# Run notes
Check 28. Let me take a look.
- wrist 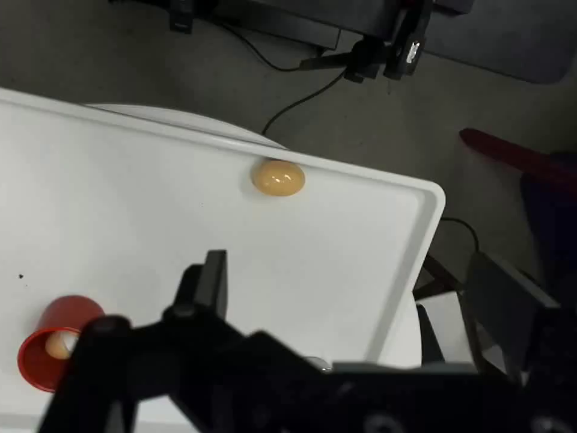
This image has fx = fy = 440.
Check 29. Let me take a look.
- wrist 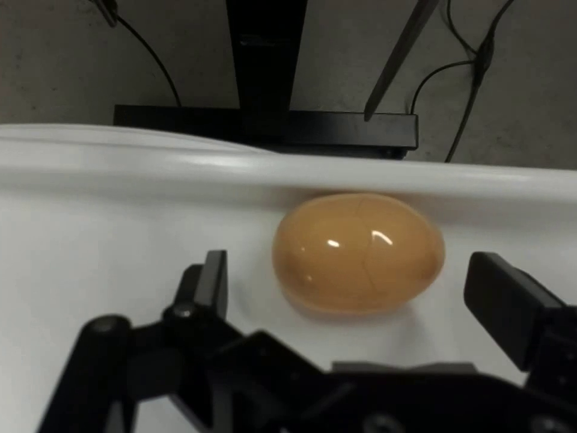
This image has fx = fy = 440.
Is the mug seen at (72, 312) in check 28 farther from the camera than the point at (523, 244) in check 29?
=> Yep.
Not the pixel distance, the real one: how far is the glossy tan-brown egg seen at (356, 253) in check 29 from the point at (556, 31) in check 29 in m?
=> 1.175
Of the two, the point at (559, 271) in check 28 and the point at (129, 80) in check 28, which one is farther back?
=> point at (559, 271) in check 28
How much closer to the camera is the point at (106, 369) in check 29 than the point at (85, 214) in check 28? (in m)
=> 0.450
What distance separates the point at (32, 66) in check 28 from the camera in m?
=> 1.193
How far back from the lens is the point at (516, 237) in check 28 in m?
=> 1.708
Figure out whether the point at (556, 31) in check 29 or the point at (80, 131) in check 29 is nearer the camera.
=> point at (80, 131) in check 29
